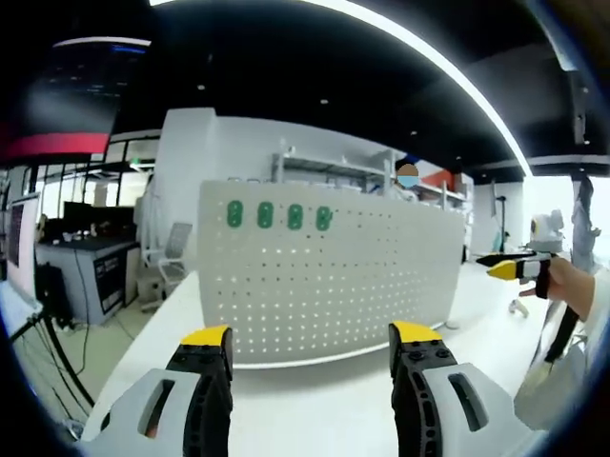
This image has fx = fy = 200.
Is the point at 436,163 nearer to the point the photo was taken from than the point at 284,159? Answer: No.
Could you tell me how far apart the point at 377,355 and the point at 277,210 really are? Answer: The real-world distance between the point at 377,355 and the point at 277,210 is approximately 0.41 m.
Looking at this photo, what's the depth of the point at 414,145? Answer: The point at 414,145 lies at roughly 3.06 m from the camera.
Estimate the true distance between the point at 436,163 and the point at 414,145. Answer: Taking depth into account, the point at 436,163 and the point at 414,145 are 1.06 m apart.
How far away does the point at 207,157 sit from the point where this was shot? Answer: Looking through the camera, the point at 207,157 is about 2.29 m away.
How far is it from the point at 284,159 over to the point at 261,167? Answer: The distance separating the point at 284,159 and the point at 261,167 is roughly 0.58 m.
please estimate depth for the point at 261,167 Answer: The point at 261,167 has a depth from the camera of 2.69 m.
Taking 0.3 m as the threshold, is the point at 377,355 beyond it from the camera? Answer: Yes.
